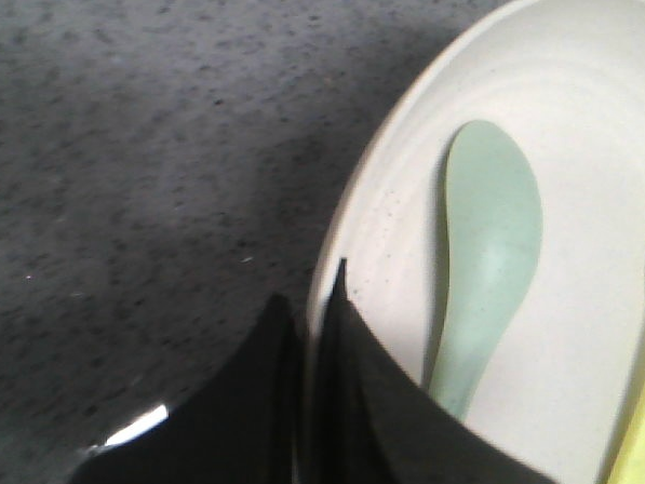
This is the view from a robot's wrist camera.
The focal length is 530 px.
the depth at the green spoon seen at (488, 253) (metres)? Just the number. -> 0.175
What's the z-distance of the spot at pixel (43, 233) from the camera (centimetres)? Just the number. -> 15.8
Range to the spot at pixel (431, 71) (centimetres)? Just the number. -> 12.4
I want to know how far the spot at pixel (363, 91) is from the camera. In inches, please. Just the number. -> 8.5
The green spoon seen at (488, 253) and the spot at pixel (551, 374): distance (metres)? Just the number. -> 0.055
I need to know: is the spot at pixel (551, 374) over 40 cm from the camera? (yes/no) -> No.
